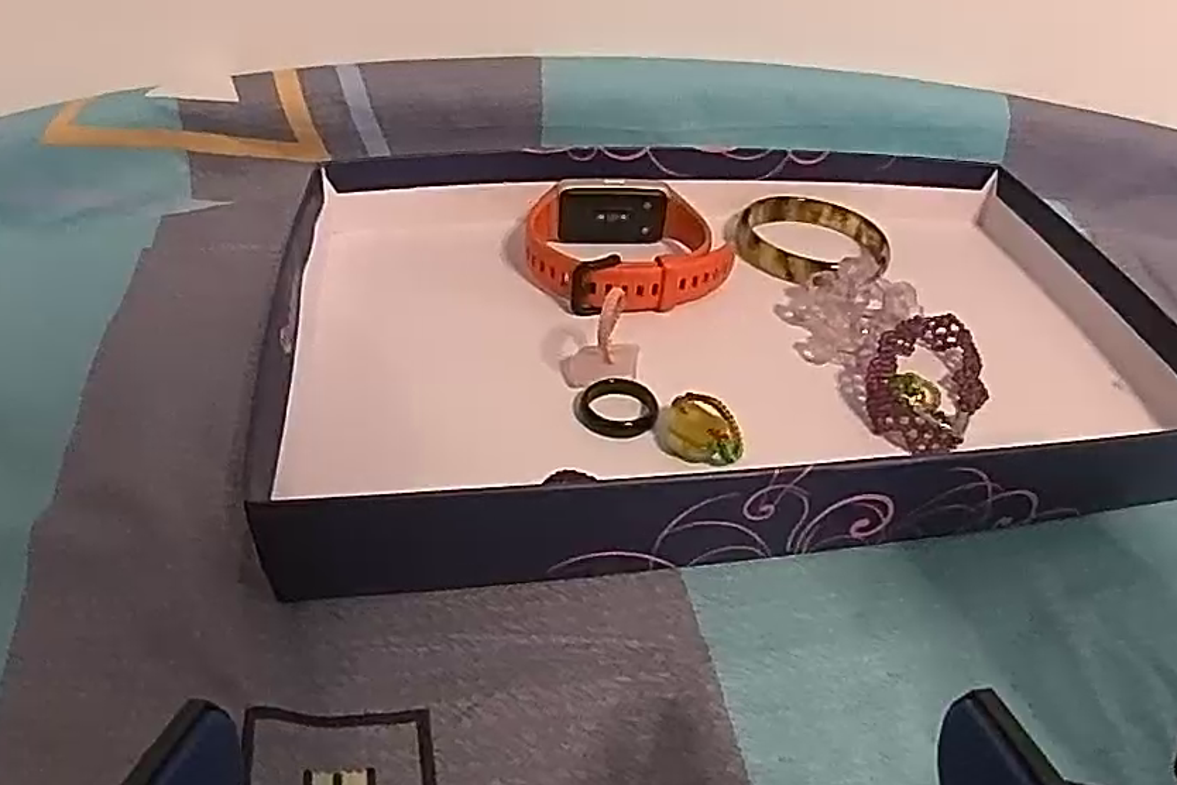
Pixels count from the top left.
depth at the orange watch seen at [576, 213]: 0.310 m.
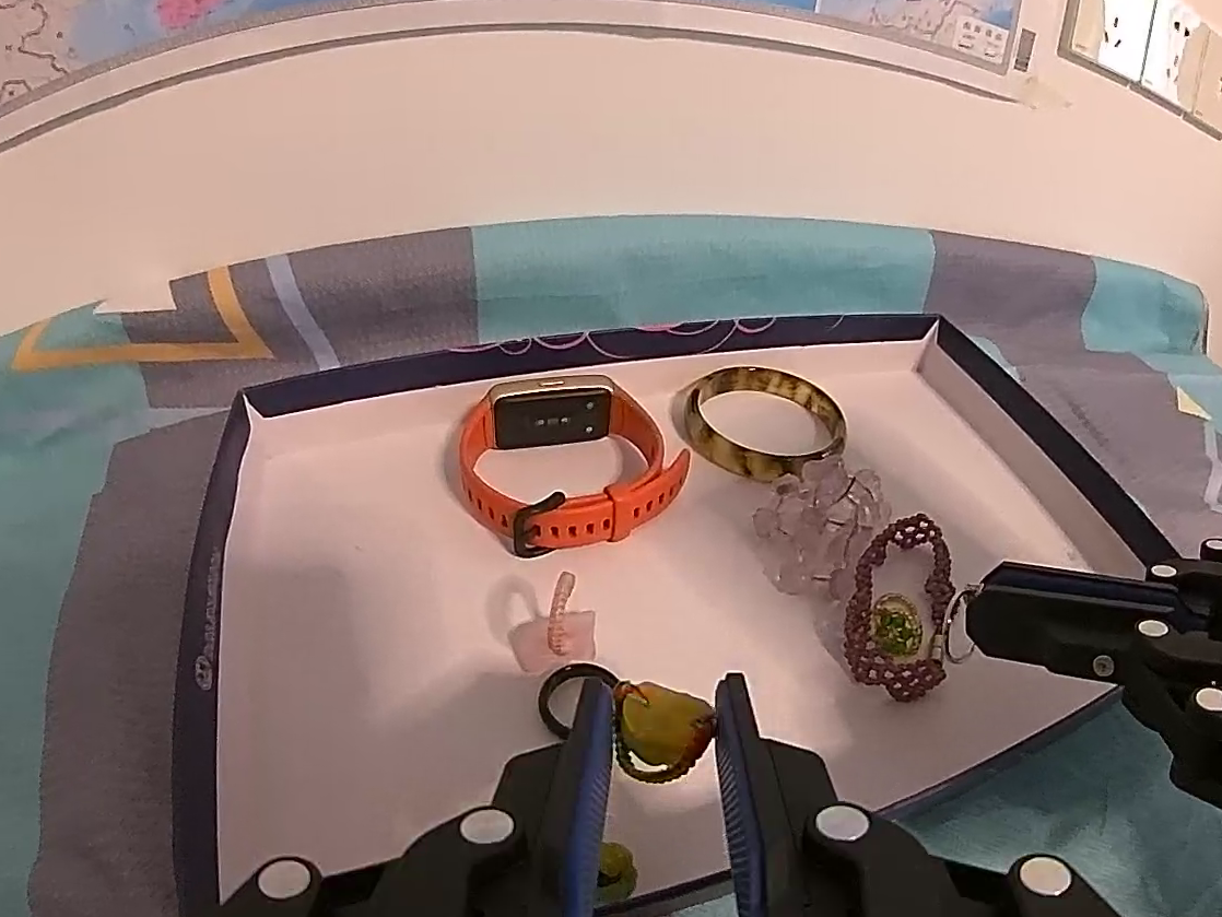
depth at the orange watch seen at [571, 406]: 0.223 m.
